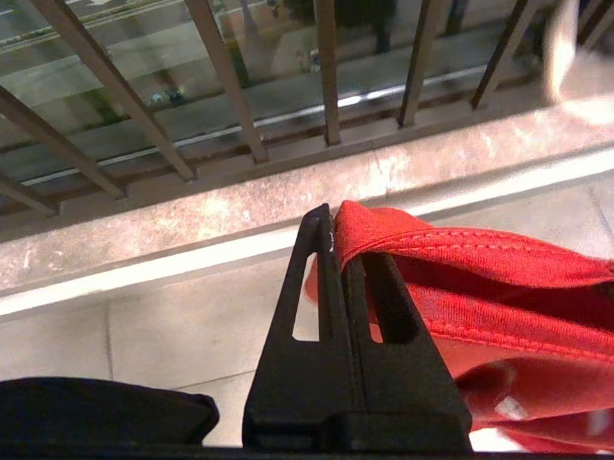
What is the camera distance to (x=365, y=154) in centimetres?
77.9

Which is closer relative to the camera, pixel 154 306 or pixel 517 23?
pixel 517 23

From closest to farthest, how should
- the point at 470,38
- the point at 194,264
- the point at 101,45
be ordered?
1. the point at 101,45
2. the point at 470,38
3. the point at 194,264

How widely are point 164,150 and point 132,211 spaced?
0.644 feet

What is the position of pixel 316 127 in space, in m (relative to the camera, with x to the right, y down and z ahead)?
(0.017, -0.181, 0.736)

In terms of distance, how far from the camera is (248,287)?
1005mm

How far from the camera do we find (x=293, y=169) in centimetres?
78.1

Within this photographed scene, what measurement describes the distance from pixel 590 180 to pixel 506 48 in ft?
1.909

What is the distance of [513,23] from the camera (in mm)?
554

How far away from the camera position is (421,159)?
30.20 inches

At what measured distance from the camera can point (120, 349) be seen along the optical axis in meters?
0.986

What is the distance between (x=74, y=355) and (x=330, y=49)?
0.927m

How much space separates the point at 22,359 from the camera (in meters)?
1.000

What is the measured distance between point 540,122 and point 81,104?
763mm

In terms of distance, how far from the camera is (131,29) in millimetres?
468

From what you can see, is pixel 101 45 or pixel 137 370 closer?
pixel 101 45

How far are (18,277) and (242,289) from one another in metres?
0.460

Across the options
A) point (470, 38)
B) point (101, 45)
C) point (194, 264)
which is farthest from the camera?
point (194, 264)

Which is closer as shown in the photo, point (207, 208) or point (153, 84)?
point (153, 84)

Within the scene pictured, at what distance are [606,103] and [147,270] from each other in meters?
0.975

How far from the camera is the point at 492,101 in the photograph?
74.2 centimetres

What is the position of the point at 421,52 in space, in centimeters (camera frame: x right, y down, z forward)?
(15.6, -24.1, 56.8)

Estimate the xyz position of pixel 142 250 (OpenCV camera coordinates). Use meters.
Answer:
(-0.307, 0.039, 0.766)
